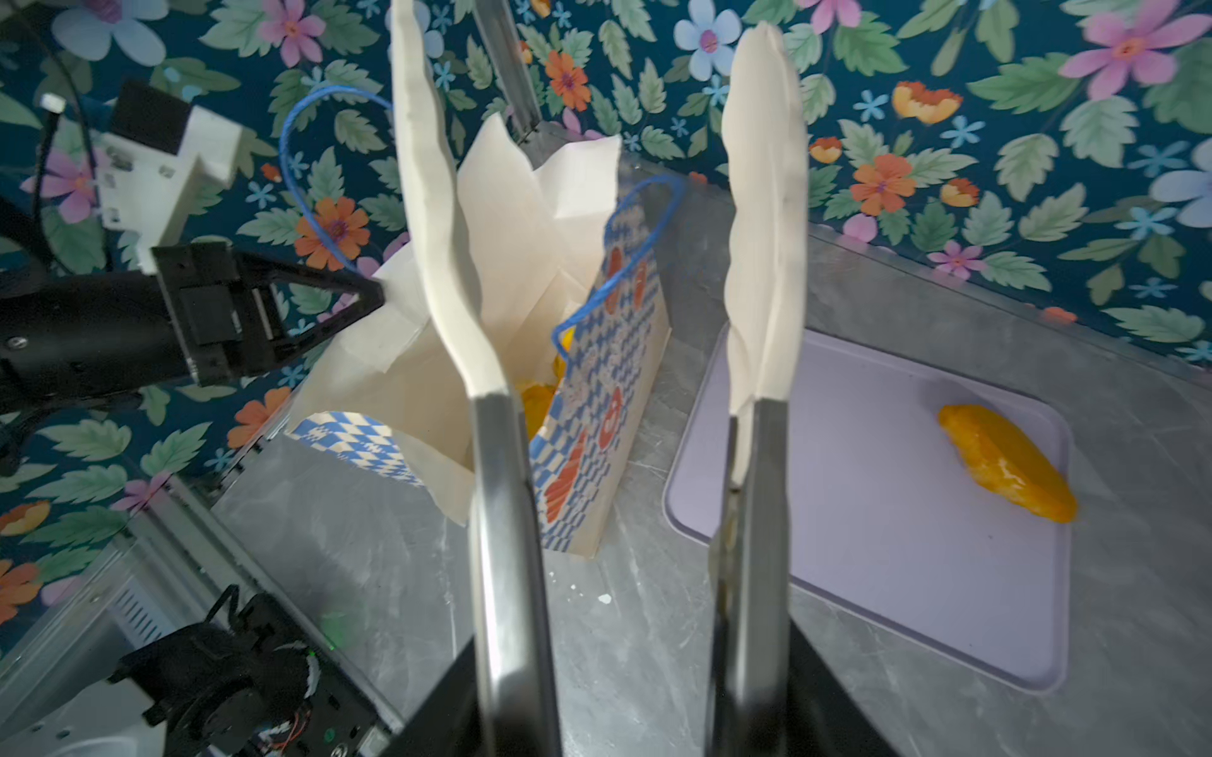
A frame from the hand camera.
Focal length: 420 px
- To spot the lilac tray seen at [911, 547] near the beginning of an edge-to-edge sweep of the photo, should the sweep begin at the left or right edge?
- right
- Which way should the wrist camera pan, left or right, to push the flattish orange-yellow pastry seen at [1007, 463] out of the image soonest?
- left
